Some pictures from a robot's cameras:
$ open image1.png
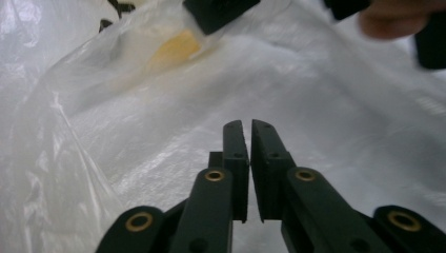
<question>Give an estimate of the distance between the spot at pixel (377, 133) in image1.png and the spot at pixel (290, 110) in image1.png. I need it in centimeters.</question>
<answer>6.6 centimetres</answer>
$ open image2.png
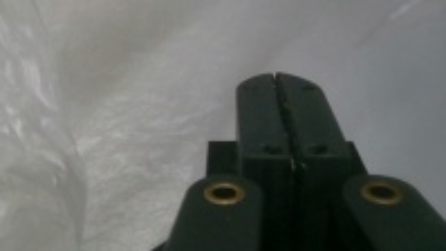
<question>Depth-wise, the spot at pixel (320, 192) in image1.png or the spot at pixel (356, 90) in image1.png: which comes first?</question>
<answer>the spot at pixel (320, 192) in image1.png</answer>
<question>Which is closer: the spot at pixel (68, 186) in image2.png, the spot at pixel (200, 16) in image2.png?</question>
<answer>the spot at pixel (68, 186) in image2.png</answer>
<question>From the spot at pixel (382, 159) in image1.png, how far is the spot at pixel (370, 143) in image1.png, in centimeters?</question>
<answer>1.4 centimetres</answer>
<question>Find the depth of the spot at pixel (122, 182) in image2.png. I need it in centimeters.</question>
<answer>18.7 centimetres</answer>
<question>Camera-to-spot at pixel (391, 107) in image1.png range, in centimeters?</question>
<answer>19.0 centimetres</answer>
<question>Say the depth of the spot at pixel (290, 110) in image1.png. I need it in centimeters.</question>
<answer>18.4 centimetres</answer>
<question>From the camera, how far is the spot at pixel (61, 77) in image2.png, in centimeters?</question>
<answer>21.3 centimetres</answer>
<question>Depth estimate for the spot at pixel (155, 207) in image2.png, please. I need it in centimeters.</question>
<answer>18.2 centimetres</answer>
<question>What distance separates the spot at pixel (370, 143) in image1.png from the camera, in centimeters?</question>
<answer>16.6 centimetres</answer>
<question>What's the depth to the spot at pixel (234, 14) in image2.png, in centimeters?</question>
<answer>23.7 centimetres</answer>
